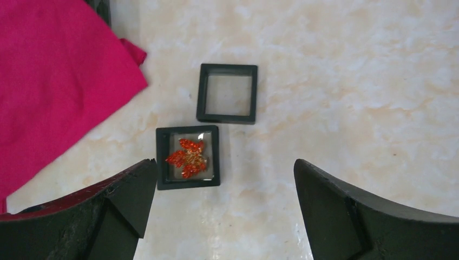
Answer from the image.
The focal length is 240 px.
If something struck the cloth near column 72, row 78 on its left as seen in the photo, would the cloth near column 72, row 78 move toward the middle or the edge of the frame?
a) the edge
b) the middle
b
Suppose the cloth near column 72, row 78 moved straight down the image without any sideways drift. Would it end up in the right half of the frame?
a) yes
b) no
b
